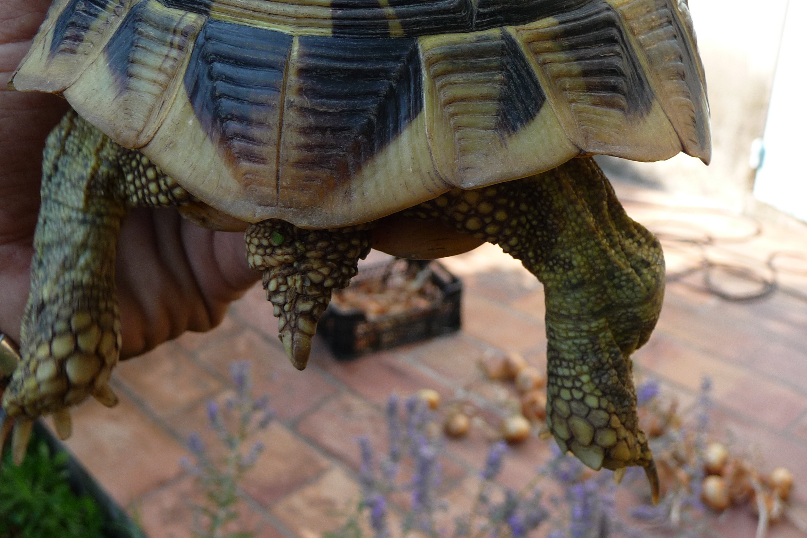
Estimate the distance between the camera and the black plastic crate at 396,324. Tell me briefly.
Somewhere near 8.8 feet.
